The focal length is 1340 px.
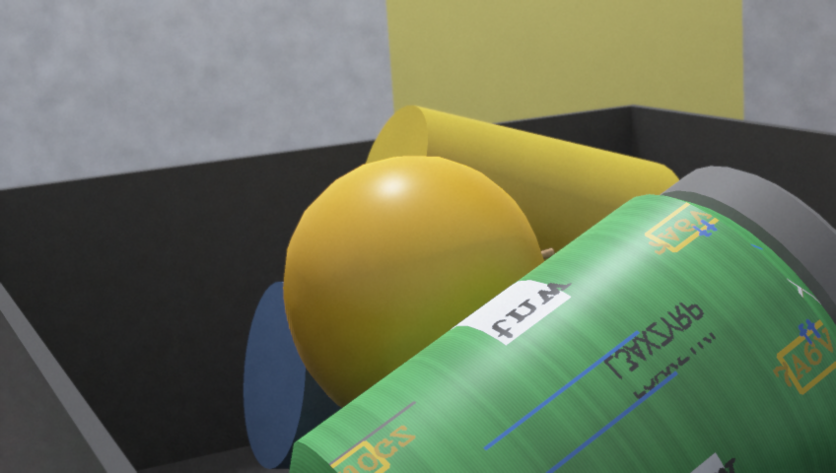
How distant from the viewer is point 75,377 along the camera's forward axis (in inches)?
19.92

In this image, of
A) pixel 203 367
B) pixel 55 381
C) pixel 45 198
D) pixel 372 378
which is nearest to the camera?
pixel 55 381

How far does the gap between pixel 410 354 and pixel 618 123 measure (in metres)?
0.268

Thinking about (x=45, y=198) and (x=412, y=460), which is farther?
(x=45, y=198)

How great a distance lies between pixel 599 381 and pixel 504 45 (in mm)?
1222

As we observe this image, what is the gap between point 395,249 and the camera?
13.78 inches

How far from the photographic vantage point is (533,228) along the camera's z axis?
0.441 metres

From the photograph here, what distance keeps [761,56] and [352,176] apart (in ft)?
8.586

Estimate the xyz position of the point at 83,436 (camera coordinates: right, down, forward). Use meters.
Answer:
(-0.057, 0.034, 0.226)

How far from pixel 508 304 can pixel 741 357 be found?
53 millimetres

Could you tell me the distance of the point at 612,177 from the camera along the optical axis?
45.7 cm

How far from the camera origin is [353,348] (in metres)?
0.355

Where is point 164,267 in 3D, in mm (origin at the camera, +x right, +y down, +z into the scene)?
(-98, 12, 513)

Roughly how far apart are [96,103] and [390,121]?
8.584 feet

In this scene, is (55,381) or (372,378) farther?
(372,378)

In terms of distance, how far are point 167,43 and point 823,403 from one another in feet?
9.037

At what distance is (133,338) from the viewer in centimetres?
51.3

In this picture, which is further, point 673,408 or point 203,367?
point 203,367

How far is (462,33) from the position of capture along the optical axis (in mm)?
1473

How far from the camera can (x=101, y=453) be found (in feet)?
0.711

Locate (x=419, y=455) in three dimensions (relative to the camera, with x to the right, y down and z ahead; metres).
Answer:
(0.000, 0.044, 0.270)

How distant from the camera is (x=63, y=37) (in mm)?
2936

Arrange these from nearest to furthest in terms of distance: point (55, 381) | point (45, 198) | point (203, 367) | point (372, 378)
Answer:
point (55, 381)
point (372, 378)
point (45, 198)
point (203, 367)
